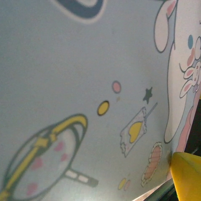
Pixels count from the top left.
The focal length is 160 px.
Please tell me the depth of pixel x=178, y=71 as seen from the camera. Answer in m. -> 0.07 m
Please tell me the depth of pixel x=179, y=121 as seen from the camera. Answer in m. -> 0.09 m
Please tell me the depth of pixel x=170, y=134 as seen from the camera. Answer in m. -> 0.08 m
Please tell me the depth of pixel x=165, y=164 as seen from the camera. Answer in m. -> 0.09 m
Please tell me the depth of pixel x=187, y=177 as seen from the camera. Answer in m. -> 0.07 m
